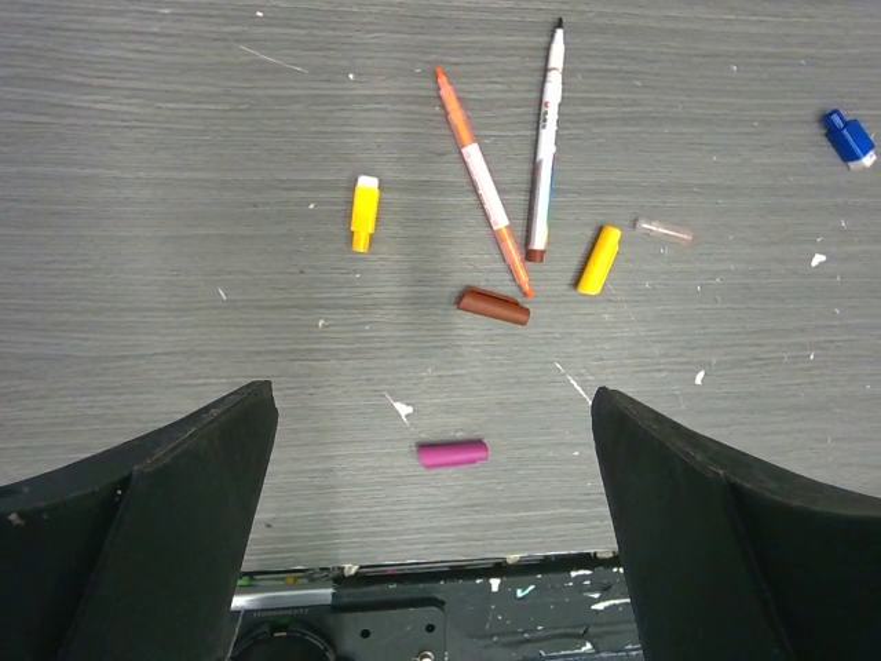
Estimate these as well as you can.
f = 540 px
[INFO] the magenta cap at x=435, y=455 separation from fingertips: 177 mm
[INFO] lateral correction for the blue cap at x=845, y=134: right
[INFO] tool tip to the white pen: 204 mm
[INFO] the brown cap at x=478, y=302 lateral displacement: 23 mm to the right
